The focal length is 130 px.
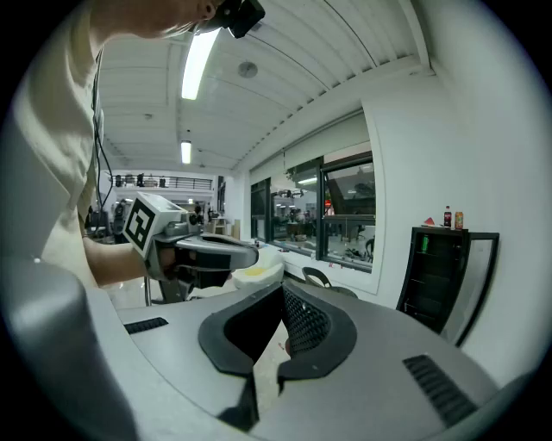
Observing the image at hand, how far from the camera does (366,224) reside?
142.5cm

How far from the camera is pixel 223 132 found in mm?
2262

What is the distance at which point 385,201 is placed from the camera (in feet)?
3.427

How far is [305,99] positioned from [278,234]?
8.594 feet

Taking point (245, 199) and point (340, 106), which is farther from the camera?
point (245, 199)

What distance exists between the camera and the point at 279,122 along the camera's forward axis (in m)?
2.147

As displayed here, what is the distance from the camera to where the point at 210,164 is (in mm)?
3425

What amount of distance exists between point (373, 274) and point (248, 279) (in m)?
1.492

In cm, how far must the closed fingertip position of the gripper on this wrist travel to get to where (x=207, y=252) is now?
8.2

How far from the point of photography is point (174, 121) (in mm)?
1463

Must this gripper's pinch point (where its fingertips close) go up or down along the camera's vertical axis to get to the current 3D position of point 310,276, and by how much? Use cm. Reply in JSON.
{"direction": "down", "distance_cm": 45.9}

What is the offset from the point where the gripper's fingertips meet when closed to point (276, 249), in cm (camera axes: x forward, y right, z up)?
(245.7, -8.3, -55.7)

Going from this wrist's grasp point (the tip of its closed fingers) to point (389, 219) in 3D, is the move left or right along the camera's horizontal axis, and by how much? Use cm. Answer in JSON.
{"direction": "right", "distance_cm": 102.2}

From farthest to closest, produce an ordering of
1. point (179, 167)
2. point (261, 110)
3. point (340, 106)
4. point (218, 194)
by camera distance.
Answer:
point (218, 194)
point (179, 167)
point (261, 110)
point (340, 106)

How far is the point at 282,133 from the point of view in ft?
7.263

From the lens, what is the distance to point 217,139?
8.170ft

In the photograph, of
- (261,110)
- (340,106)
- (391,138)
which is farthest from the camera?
(261,110)

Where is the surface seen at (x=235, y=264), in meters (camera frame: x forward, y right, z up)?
(0.143, -0.052, -0.054)

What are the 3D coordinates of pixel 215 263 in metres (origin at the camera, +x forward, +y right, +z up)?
(0.137, -0.076, -0.052)

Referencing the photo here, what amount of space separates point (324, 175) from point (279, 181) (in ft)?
3.642

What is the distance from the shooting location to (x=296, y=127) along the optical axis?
76.43 inches

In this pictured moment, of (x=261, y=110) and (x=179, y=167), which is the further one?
(x=179, y=167)

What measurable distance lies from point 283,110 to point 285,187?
4.715ft

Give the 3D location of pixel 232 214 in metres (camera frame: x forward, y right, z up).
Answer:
(4.380, -1.689, 0.140)

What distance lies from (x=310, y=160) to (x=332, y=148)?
447 mm

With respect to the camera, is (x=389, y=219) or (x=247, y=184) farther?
(x=247, y=184)

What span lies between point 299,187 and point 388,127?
5.352ft
